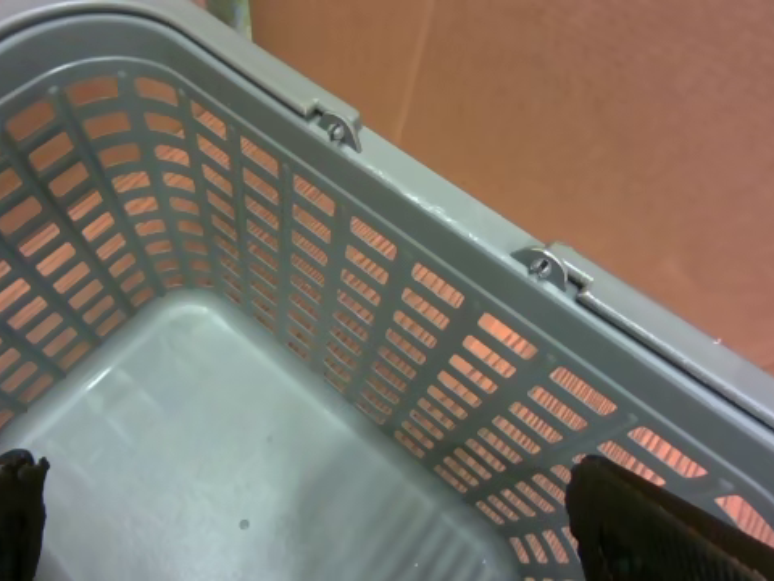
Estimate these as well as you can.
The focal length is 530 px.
How far off is the grey basket near 455,210 from whoever took this picture? No need to be exact. Don't use digits.
Answer:
Twenty-one centimetres.
Which way is the grey basket near 455,210 from the gripper, left or right?
Answer:
Right.
Do the fingers need to come up or go down in the wrist cam's view to aim at the grey basket near 455,210?
Answer:
Up.
